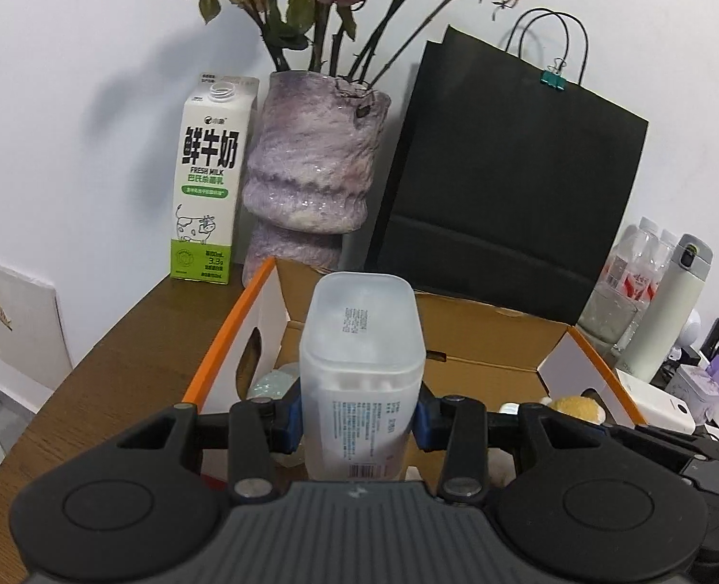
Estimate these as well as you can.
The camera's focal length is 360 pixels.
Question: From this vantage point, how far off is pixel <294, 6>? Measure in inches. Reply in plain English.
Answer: The estimated depth of pixel <294, 6> from the camera is 10.2 inches.

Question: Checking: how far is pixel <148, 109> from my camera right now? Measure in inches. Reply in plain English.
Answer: The camera is separated from pixel <148, 109> by 15.4 inches.

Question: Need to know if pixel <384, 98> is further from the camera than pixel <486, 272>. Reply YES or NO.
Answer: NO.

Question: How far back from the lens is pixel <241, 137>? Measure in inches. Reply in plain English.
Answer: The camera's distance to pixel <241, 137> comes out to 12.8 inches.

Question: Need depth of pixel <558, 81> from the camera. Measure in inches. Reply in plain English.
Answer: Pixel <558, 81> lies at roughly 11.2 inches from the camera.

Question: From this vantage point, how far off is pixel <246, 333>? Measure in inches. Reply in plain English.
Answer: The range from the camera to pixel <246, 333> is 9.3 inches.

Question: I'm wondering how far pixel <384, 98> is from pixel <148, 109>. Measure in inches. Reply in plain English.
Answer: Measured point to point, pixel <148, 109> and pixel <384, 98> are 13.4 inches apart.

